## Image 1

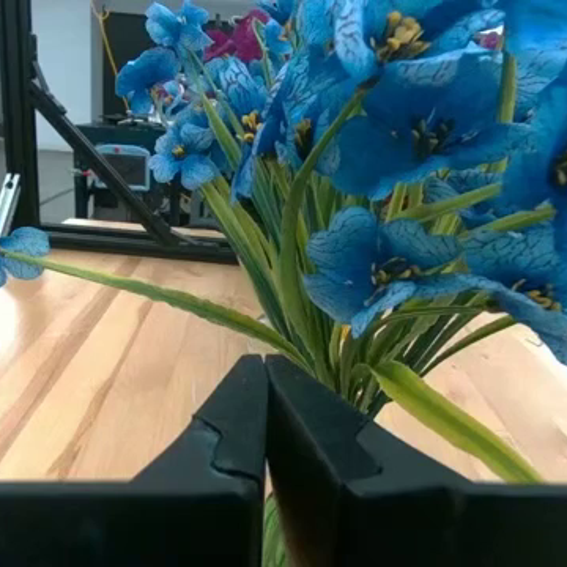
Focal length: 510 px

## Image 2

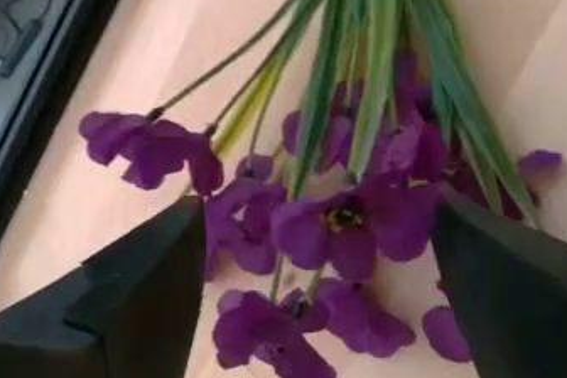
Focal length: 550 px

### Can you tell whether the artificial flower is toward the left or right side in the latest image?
right

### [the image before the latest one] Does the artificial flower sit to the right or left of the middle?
left

